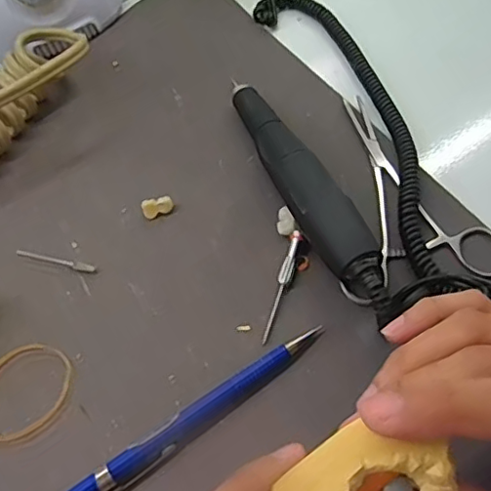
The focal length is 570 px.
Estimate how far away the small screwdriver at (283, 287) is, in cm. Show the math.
Opposite edges: (299, 231), (264, 345)
Real size across the view ≈ 5.9 cm
Size in the image = √((299 − 264)² + (345 − 231)²) = 119 px
Depth = focal length × real size ÷ size in the image = 570 × 5.9 ÷ 119 = 28.3 cm
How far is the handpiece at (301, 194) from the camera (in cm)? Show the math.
Opposite edges: (236, 85), (381, 296)
Real size across the view ≈ 13.8 cm
Size in the image = √((381 − 236)² + (296 − 85)²) = 256 px
Depth = focal length × real size ÷ size in the image = 570 × 13.8 ÷ 256 = 30.7 cm
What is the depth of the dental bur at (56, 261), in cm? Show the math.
Opposite edges: (16, 254), (97, 270)
Real size across the view ≈ 4.4 cm
Size in the image = √((97 − 16)² + (270 − 254)²) = 83 px
Depth = focal length × real size ÷ size in the image = 570 × 4.4 ÷ 83 = 30.2 cm
